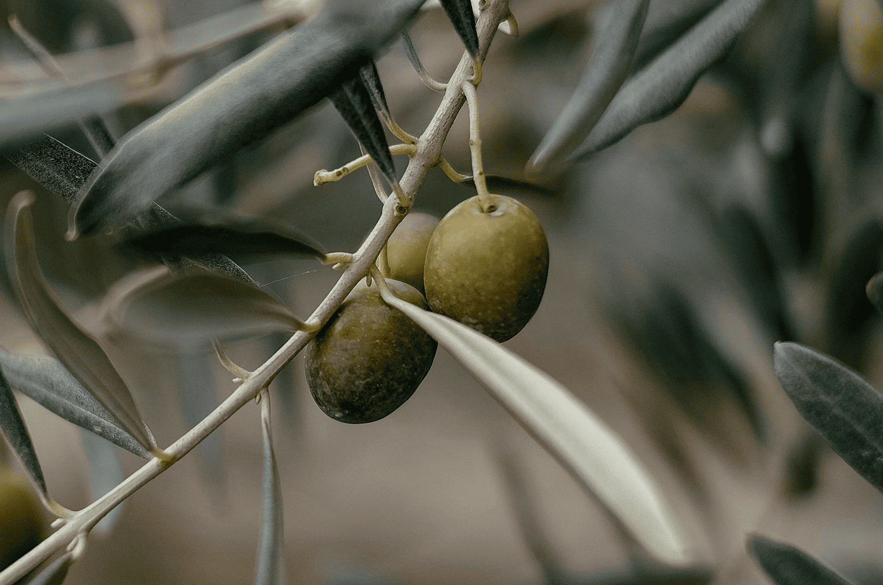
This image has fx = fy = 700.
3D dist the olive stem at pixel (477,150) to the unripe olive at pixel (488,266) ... 1.9 cm
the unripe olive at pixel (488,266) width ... 1.9 cm
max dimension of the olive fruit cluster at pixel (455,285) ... 4.6 cm
